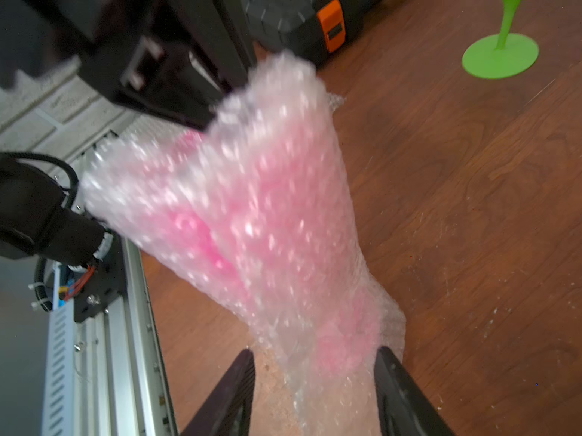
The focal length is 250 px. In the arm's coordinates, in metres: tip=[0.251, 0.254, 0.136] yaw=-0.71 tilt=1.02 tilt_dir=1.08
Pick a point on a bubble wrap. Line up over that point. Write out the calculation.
Bubble wrap: pixel (182, 203)
Spot straight below the gripper: (367, 369)
Offset right in the image ≈ -0.025 m
Offset up in the image ≈ 0.038 m
Image right, in the arm's axes = (cos(yaw), sin(yaw)) = (cos(-0.71), sin(-0.71)) = (0.758, -0.652)
Image up, in the arm's axes = (-sin(yaw), cos(yaw)) = (0.652, 0.758)
Move = offset right * image right + offset up * image up = -0.025 * (0.758, -0.652) + 0.038 * (0.652, 0.758) = (0.006, 0.045) m
Target = tip + move = (0.251, 0.254) + (0.006, 0.045) = (0.257, 0.299) m
Length of the move = sqrt(0.006^2 + 0.045^2) = 0.045 m
Lined up to begin with (within 0.02 m)? 0.045 >= 0.02, so no
